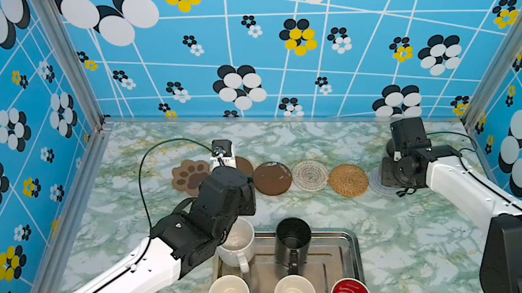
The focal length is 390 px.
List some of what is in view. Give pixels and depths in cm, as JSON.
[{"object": "rusty brown round coaster", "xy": [272, 177], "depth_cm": 108.9}, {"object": "black metal mug", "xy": [293, 235], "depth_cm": 91.8}, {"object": "multicolour woven round coaster", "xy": [309, 176], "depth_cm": 108.5}, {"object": "tan rattan round coaster", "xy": [348, 180], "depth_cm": 108.0}, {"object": "white ceramic mug", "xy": [239, 244], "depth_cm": 94.9}]
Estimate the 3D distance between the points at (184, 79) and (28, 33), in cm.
40.9
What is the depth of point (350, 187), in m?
1.066
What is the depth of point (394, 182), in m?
0.876
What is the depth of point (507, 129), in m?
1.082
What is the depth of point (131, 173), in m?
1.104
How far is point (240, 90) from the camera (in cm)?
119.3
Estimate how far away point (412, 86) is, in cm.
117.1
